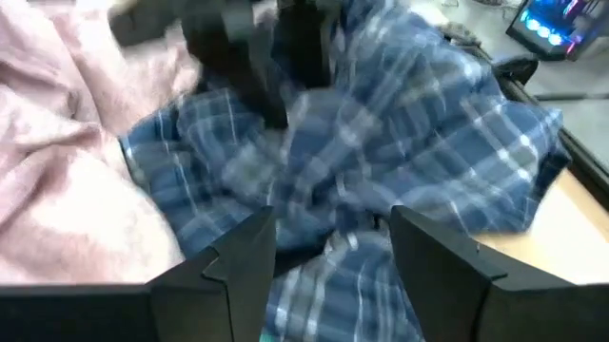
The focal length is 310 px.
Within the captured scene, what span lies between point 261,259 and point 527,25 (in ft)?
10.551

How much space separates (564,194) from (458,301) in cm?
34.5

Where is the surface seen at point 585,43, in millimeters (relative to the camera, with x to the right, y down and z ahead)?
(2127, -964, 2312)

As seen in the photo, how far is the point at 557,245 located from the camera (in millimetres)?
275

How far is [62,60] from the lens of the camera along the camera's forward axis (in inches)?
10.26

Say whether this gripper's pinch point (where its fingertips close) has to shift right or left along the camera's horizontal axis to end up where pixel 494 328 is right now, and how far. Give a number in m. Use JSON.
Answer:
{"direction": "right", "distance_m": 0.025}

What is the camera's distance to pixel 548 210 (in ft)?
0.983

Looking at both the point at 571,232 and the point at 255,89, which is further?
the point at 571,232

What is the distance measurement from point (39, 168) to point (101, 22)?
0.168m

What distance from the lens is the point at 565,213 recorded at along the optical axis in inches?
11.81

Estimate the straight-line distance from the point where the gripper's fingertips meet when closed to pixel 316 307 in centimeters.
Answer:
8.3

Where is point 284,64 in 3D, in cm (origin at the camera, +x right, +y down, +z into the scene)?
(-1.5, -8.4, 24.2)

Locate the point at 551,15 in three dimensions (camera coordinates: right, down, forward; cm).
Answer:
(188.1, -118.0, 232.4)

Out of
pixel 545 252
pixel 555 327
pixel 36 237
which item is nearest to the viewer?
pixel 555 327

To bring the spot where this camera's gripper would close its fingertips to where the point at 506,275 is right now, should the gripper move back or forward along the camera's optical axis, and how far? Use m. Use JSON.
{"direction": "back", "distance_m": 0.049}

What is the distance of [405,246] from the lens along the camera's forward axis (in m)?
0.092

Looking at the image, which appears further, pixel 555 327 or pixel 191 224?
pixel 191 224

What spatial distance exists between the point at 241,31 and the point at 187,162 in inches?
4.25

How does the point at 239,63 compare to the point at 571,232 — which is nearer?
the point at 239,63

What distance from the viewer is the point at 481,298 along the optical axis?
0.197 feet

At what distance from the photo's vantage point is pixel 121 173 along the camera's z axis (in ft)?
0.737

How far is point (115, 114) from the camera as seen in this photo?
26.8 centimetres

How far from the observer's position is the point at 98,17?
0.292m

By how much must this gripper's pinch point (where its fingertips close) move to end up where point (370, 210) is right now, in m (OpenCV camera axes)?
(0.031, 0.006, 0.082)

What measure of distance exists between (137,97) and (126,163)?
3.06 inches

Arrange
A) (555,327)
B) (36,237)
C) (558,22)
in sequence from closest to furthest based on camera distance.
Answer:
(555,327), (36,237), (558,22)

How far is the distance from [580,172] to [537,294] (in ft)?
1.275
